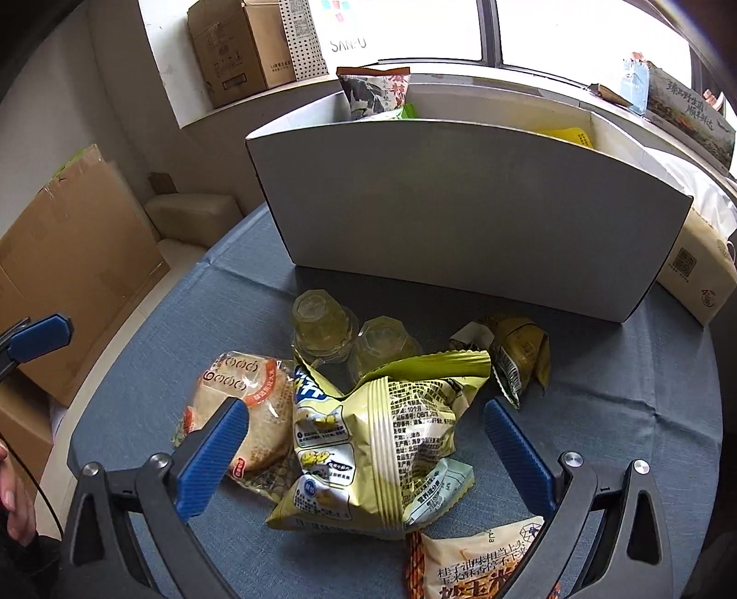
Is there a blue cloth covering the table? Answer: Yes, the table is covered with a blue cloth.
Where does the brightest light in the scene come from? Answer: The windows at the back.
please estimate depth for the surface at <191, 456> Answer: Roughly 2.6 inches
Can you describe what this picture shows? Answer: Two gripper arms with blue pads reach over a round table holding packaged snacks, two small clear cups and a large white box, with windows behind.
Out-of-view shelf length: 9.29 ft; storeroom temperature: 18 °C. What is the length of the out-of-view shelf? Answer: 9.29 ft
Quick sanity check: the small olive packet at <511, 355> more than 10 inches out from the camera? Answer: Nope
What is the distance between the camera and the yellow-green chip bag at <373, 443>? Answer: Roughly 3.4 inches
